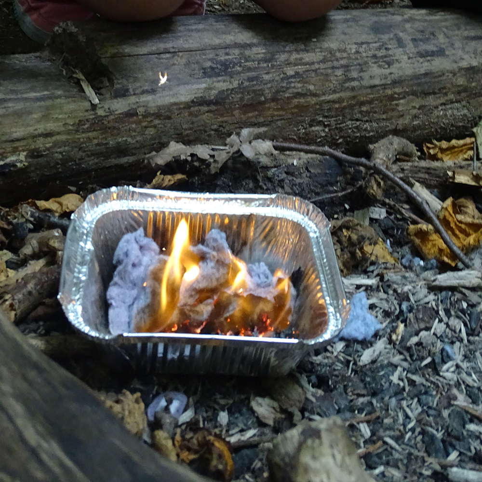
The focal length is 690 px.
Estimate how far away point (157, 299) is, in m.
0.453
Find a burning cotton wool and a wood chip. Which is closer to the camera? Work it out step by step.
Burning cotton wool: at (195, 289), depth ≈ 46.1 cm
Wood chip: at (87, 87), depth ≈ 54.1 cm
Comparison: 46.1 < 54.1
Answer: burning cotton wool
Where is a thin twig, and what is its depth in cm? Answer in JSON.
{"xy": [388, 177], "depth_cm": 57.5}
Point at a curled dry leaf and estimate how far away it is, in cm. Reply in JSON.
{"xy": [357, 245], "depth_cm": 54.5}
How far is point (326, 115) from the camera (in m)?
0.604
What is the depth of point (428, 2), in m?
0.702
